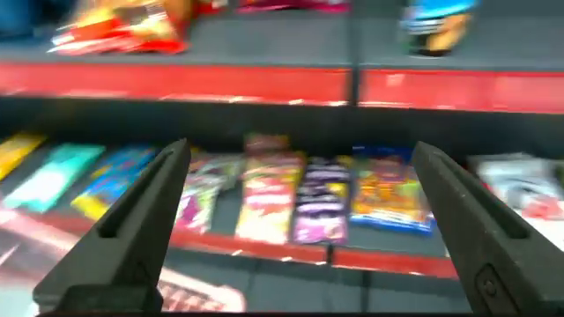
From where the picture was taken, point (368,117) is about 699mm away.
Of point (392,245) and point (379,13), the one in front from the camera's view is point (379,13).
The estimated distance from point (302,68) to point (92,161) is 753mm.
The z-distance from the camera to point (92,161) is 807mm.
The camera depth at point (302,68) is 312mm.
The distance of point (491,136) from point (379,13) is about 479mm.
From the viewpoint of this photo, point (491,136) is 691mm away.
